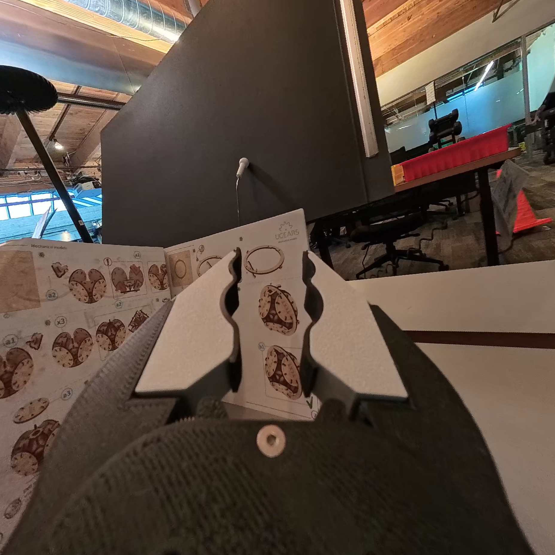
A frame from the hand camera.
Query: What is the distance between the spot at pixel (122, 94) and the spot at pixel (432, 103), measured point to point? Use feet.
Result: 18.8
Query: So how far away from us is the spot at pixel (432, 103) in this picture? Use feet.
Result: 15.9
Query: The spot at pixel (15, 255) and the spot at pixel (231, 501): which one is nearer to the camera?
Result: spot at pixel (231, 501)
